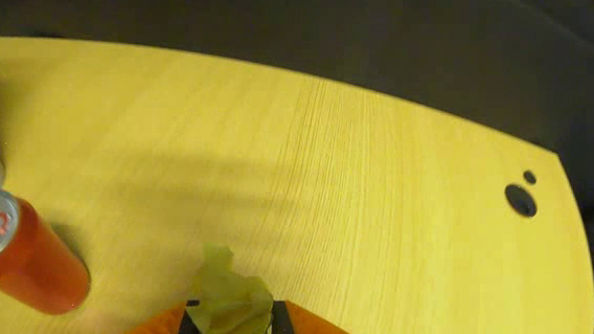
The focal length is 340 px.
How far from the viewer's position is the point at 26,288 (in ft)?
0.425

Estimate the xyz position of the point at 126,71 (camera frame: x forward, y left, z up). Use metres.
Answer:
(0.394, 0.226, 0.151)

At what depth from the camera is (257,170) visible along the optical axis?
0.317 metres

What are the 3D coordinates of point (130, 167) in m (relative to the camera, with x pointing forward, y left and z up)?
(0.288, 0.157, 0.001)

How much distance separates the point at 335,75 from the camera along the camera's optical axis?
442 mm

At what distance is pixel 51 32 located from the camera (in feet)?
1.366

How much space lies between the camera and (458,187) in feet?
1.181

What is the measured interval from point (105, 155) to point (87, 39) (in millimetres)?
306

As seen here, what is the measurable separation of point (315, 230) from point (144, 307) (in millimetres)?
156

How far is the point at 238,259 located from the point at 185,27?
0.351 m

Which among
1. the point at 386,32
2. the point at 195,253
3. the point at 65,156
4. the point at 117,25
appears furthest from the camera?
the point at 117,25

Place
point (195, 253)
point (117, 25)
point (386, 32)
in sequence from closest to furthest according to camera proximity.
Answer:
point (195, 253) → point (386, 32) → point (117, 25)

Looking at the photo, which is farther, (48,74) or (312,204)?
(48,74)

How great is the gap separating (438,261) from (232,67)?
0.367 metres

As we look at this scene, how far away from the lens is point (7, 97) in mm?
320

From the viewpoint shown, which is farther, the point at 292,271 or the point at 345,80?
the point at 345,80

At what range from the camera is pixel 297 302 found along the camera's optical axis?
9.22 inches

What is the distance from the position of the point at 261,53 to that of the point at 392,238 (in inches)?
12.24

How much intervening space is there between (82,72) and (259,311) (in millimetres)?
440

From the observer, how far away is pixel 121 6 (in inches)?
14.60

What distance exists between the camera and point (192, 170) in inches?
11.85

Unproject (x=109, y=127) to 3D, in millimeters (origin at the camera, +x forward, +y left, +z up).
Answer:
(318, 201, 51)

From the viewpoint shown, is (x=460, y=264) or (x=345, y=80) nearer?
(x=460, y=264)
